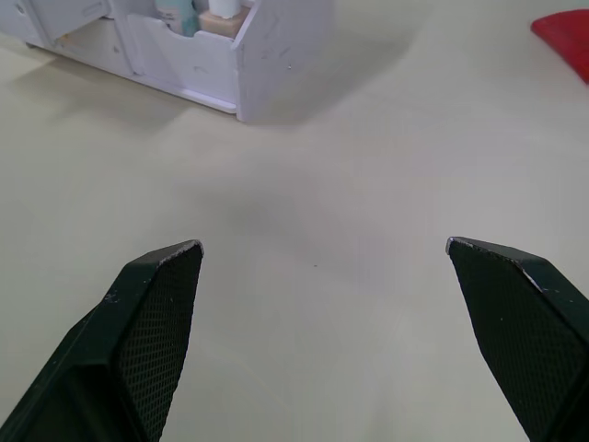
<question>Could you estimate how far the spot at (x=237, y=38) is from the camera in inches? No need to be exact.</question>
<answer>10 inches</answer>
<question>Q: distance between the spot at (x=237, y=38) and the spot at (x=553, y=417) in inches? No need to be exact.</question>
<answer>11 inches</answer>
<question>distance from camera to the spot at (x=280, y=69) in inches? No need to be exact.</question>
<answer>13 inches</answer>
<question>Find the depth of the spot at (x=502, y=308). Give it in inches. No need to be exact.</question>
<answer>3 inches</answer>
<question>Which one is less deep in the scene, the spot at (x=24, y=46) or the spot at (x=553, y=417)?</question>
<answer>the spot at (x=553, y=417)</answer>
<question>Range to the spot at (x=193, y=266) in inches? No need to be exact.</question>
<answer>4 inches</answer>
